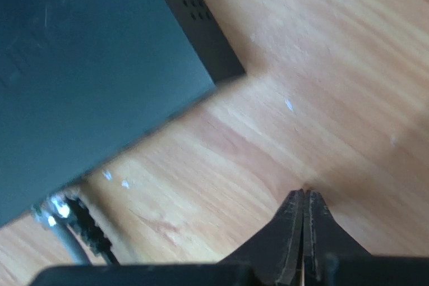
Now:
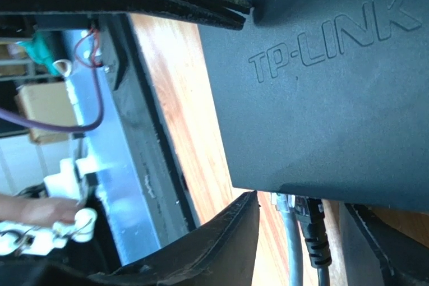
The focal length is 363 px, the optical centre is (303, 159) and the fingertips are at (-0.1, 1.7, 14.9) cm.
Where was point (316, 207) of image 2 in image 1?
[76, 205]
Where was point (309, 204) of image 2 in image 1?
[69, 203]
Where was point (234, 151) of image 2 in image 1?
out of view
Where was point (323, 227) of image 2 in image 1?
[90, 219]
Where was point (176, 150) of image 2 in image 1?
out of view
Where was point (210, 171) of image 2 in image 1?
out of view
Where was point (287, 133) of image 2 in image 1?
[20, 146]
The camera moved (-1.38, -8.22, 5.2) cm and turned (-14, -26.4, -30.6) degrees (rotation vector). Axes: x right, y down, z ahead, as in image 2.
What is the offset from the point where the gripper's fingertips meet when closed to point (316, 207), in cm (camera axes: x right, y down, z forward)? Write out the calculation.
Same point in image 1: (76, 205)
Lens distortion: small
Without the rotation = (76, 205) rotated by (14, 26.4, 30.6) degrees = (287, 52)
Shift in y = 52 − 207 = -155 px
Pixels from centre = 52 − 159 = -107 px
Depth = (focal length × move down − pixels from centre × move ahead) / shift = (363 × (-8.22) − (-107) × 5.2) / (-155) = (-2983.86 − (-556.4)) / (-155) = -2427.46 / (-155) = 15.7 cm
Right of the camera = (x − centre x) × depth / focal length = (316 − 303) × 15.7 / 363 = 0.6 cm
Down from the camera = (y − centre y) × depth / focal length = (207 − 159) × 15.7 / 363 = 2.1 cm
From the fingertips = (right, down, depth) − fingertips = (0.6, 2.1, 15.7) − (-0.1, 1.7, 14.9) = (0.7, 0.4, 0.8) cm
Is that point where the fingertips would close? yes
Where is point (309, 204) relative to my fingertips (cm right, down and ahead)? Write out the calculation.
Same point in image 1: (69, 203)
Lens distortion: small
Without the rotation = (69, 203) rotated by (14, 26.4, 30.6) degrees = (283, 47)
Shift in y = 47 − 204 = -157 px
Pixels from centre = 47 − 159 = -112 px
Depth = (focal length × move down − pixels from centre × move ahead) / shift = (363 × (-8.22) − (-112) × 5.2) / (-157) = (-2983.86 − (-582.4)) / (-157) = -2401.46 / (-157) = 15.3 cm
Right of the camera = (x − centre x) × depth / focal length = (309 − 303) × 15.3 / 363 = 0.3 cm
Down from the camera = (y − centre y) × depth / focal length = (204 − 159) × 15.3 / 363 = 1.9 cm
From the fingertips = (right, down, depth) − fingertips = (0.3, 1.9, 15.3) − (-0.1, 1.7, 14.9) = (0.4, 0.2, 0.4) cm
Is that point where the fingertips would close? yes
